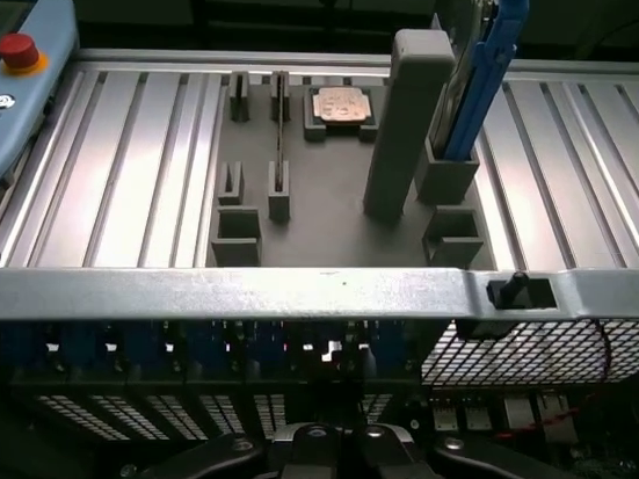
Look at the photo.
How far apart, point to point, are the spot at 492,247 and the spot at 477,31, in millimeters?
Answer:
~157mm
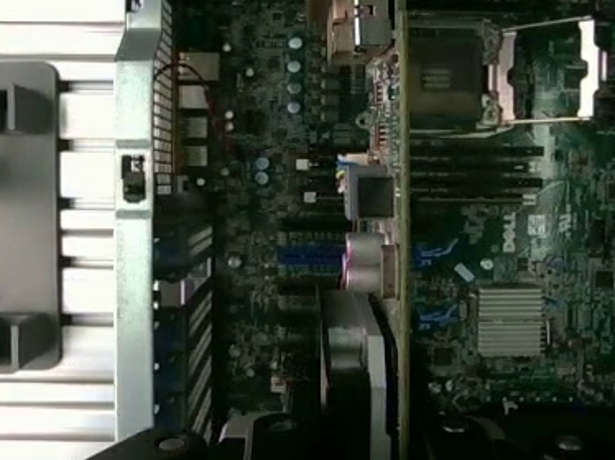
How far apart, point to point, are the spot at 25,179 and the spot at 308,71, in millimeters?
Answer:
~204mm
